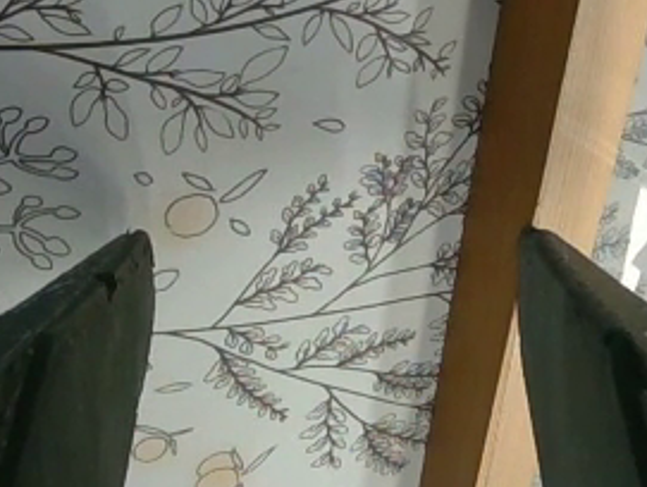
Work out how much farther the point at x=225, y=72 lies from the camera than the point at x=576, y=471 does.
Approx. 0.030 meters
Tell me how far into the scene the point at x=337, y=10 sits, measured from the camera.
Approx. 0.145 meters
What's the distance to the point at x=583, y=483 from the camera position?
Approx. 0.112 meters
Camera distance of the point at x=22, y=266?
Approx. 0.152 meters
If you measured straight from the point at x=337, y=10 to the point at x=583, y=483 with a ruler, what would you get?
Approx. 0.078 meters
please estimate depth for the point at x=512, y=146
Approx. 0.162 meters
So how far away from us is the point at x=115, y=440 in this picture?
Approx. 0.129 meters
